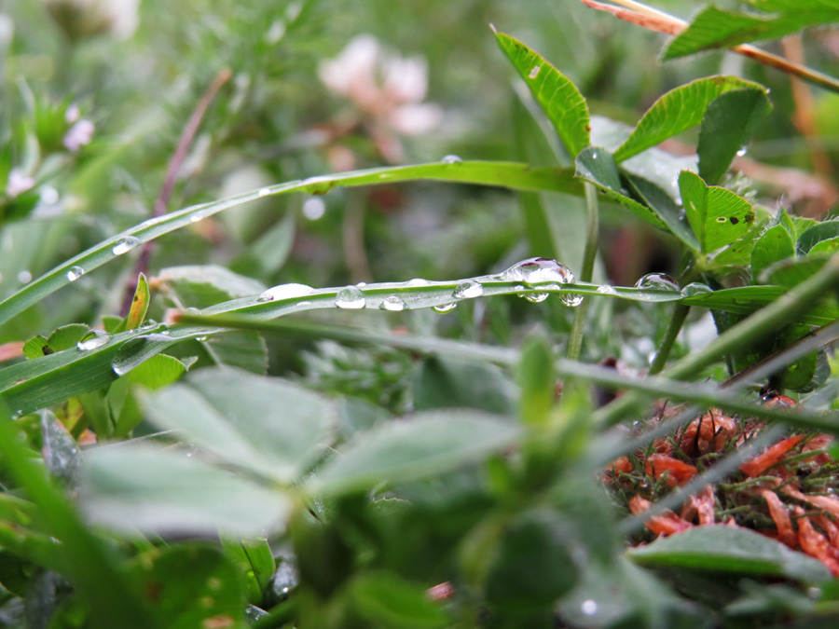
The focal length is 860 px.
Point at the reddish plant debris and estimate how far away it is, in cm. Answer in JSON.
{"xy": [770, 457], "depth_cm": 7.4}
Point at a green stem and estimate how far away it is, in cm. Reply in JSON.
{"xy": [584, 271], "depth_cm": 9.3}
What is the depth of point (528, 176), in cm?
10.1
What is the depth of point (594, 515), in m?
0.055
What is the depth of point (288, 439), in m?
0.058
